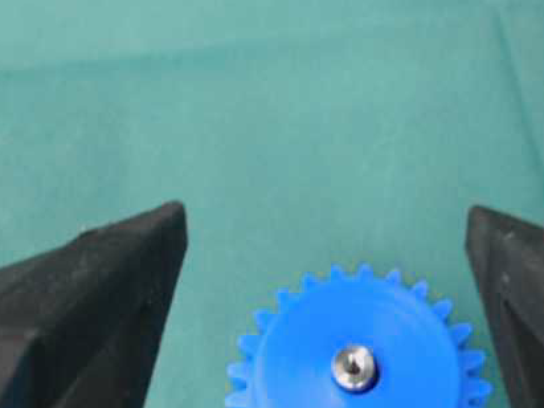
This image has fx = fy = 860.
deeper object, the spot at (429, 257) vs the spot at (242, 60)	The spot at (242, 60)
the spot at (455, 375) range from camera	243 millimeters
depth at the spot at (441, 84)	344 millimeters
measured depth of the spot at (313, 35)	362 millimeters
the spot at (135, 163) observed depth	339 millimeters
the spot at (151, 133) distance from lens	345 millimeters
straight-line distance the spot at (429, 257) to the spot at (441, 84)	78 millimeters
